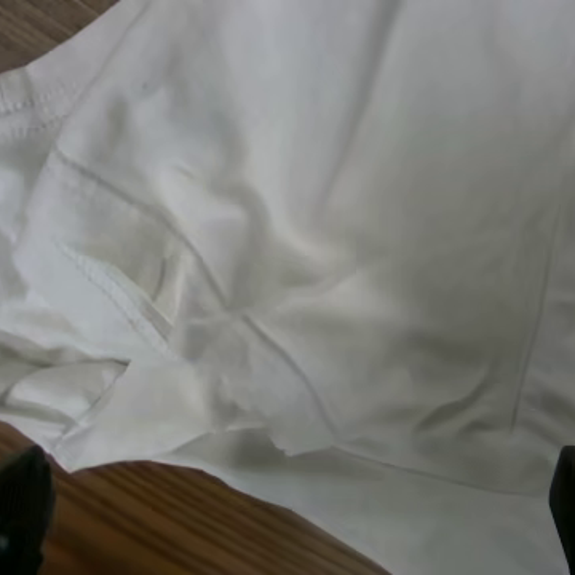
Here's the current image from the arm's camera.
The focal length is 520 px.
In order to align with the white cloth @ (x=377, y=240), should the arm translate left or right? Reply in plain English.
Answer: The side of the gripper that the white cloth @ (x=377, y=240) is on is the right.
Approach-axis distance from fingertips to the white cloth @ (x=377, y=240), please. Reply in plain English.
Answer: Along where the gripper points, the separation between its tips and the white cloth @ (x=377, y=240) is 95 mm.
